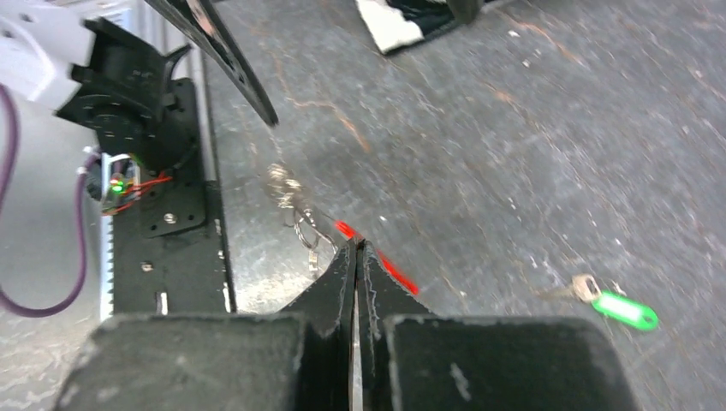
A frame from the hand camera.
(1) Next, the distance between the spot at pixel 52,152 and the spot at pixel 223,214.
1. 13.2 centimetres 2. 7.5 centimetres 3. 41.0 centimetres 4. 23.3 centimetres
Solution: 4
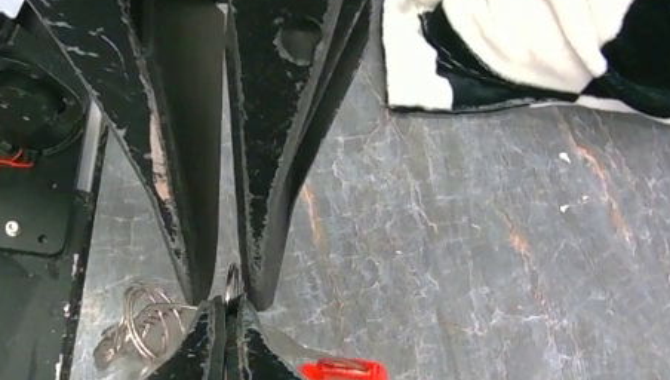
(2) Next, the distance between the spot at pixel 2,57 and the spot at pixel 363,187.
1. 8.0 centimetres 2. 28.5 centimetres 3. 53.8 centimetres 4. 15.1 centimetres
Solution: 2
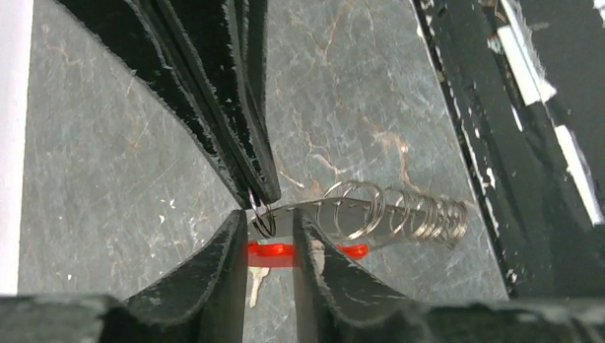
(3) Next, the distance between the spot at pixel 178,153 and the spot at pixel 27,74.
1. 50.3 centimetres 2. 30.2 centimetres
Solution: 1
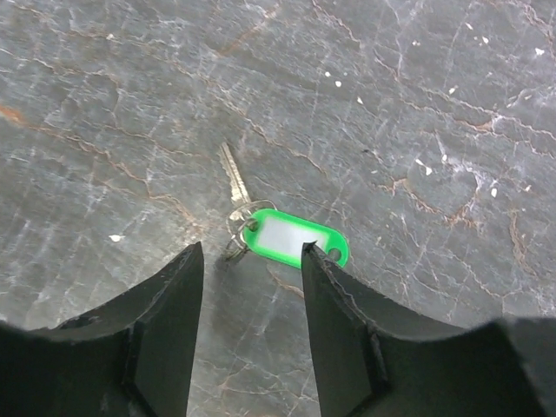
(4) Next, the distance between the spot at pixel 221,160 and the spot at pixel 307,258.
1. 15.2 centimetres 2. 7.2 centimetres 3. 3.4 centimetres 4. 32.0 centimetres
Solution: 2
